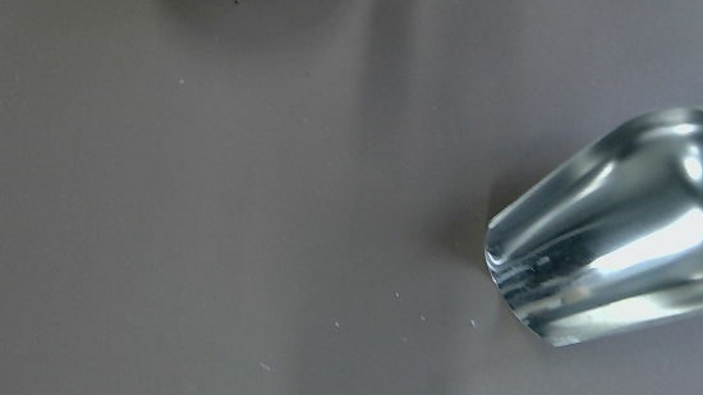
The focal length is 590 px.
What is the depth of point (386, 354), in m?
0.325
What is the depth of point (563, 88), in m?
0.332
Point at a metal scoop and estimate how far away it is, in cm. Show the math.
Position in the image: (666, 219)
Endpoints: (634, 118), (684, 315)
Size in the image = √((684 − 634)² + (315 − 118)²) = 203 px
True size ≈ 10.0 cm
Distance = focal length × true size / size in the image = 590 × 10.0 / 203 = 29.1 cm
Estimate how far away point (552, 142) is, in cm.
32.9
